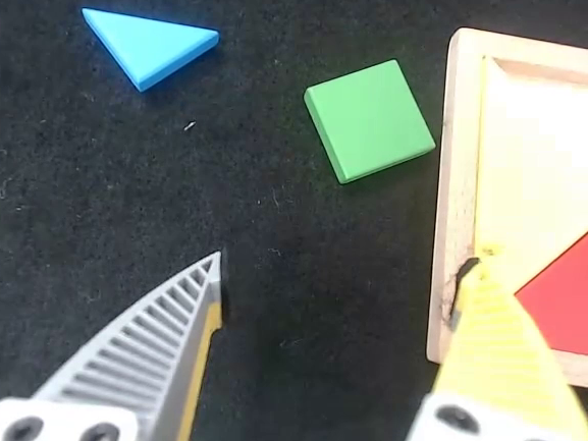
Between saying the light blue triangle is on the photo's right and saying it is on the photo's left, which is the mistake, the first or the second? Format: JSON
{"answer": "the first"}
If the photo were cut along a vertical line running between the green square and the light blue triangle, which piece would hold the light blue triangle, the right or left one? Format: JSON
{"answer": "left"}
